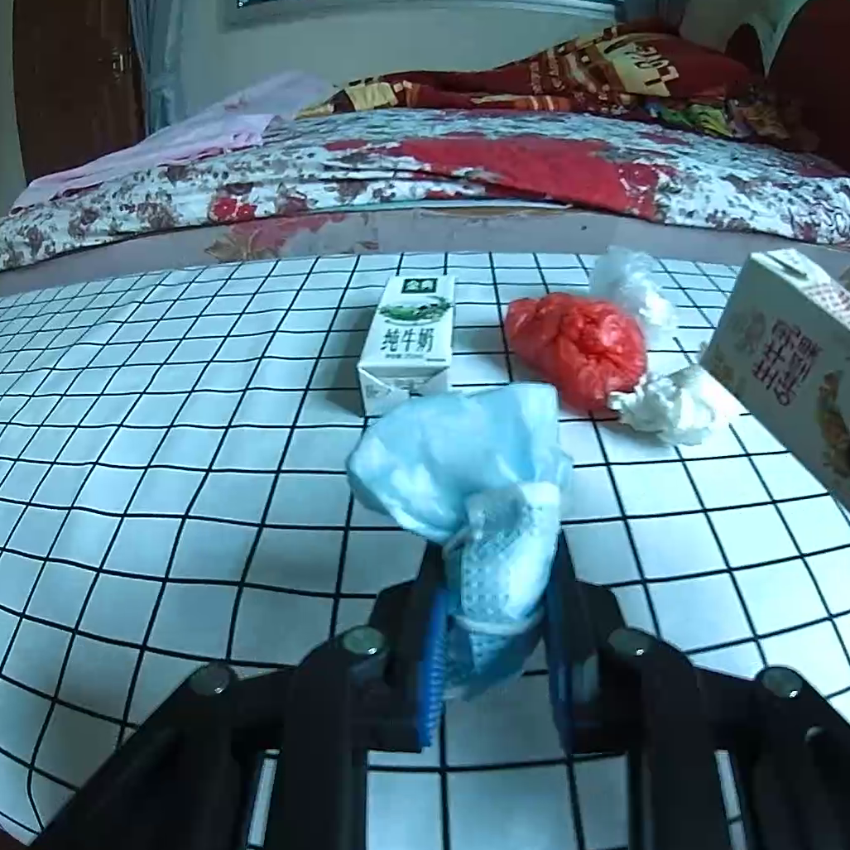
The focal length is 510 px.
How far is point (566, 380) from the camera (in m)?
0.30
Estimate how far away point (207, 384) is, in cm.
32.1
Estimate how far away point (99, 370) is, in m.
0.33
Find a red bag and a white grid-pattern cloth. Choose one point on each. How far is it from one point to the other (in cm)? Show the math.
Red bag: at (584, 344), depth ≈ 30.4 cm
White grid-pattern cloth: at (97, 490), depth ≈ 23.5 cm
Offset in the image plane ≈ 30.8 cm
Depth offset = 30.4 - 23.5 = 6.9 cm
Total distance = √(offset in the image plane² + depth offset²) = √(30.8² + 6.9²) = 31.6 cm
